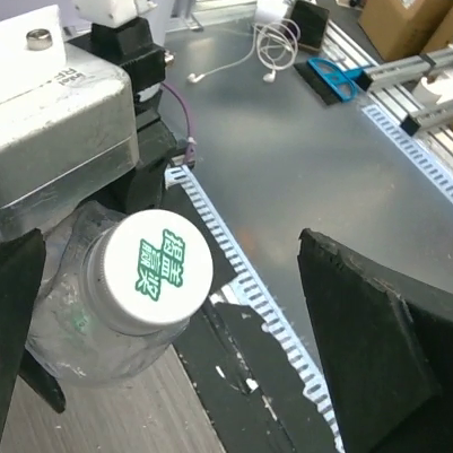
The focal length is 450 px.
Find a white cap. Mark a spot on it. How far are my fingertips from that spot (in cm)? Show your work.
Where the fingertips would meet: pixel (169, 238), depth ≈ 14.9 cm
White cap: pixel (151, 266), depth ≈ 10.7 cm
Forward = object depth - fingertip depth = 10.7 - 14.9 = -4.2 cm
Right of the fingertips ≈ -0.3 cm
Down from the fingertips ≈ 0.1 cm
Straight-line distance = √(forward² + right² + down²) = √((-4.2)² + (-0.3)² + 0.1²) = 4.2 cm
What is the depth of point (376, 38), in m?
2.332
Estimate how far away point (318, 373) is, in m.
0.462
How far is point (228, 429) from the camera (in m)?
0.417
